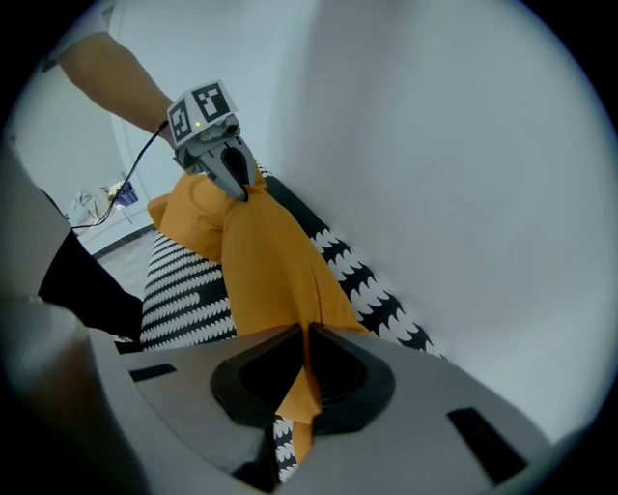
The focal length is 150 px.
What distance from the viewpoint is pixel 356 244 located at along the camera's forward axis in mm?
262

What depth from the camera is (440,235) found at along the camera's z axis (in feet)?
0.434

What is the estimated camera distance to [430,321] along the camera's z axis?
164 mm

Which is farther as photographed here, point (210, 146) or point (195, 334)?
point (195, 334)

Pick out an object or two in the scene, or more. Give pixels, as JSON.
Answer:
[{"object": "orange cloth", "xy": [266, 260]}]

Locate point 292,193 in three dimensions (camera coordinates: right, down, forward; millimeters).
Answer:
(-54, -171, 409)

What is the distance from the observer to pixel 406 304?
0.198 metres

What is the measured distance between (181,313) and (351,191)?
614 millimetres

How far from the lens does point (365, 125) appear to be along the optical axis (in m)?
0.159

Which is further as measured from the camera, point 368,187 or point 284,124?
point 284,124

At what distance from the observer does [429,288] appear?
0.522 ft

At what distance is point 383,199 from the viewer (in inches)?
7.28

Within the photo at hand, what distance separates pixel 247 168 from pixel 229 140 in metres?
0.060

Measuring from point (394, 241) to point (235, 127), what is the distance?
1.008ft

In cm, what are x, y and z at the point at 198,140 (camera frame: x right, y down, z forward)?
(-16.9, -16.8, 15.4)

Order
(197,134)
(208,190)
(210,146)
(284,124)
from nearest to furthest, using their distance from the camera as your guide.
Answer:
(197,134)
(210,146)
(284,124)
(208,190)

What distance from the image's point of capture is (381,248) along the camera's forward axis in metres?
0.215

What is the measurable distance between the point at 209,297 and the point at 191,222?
32.7cm
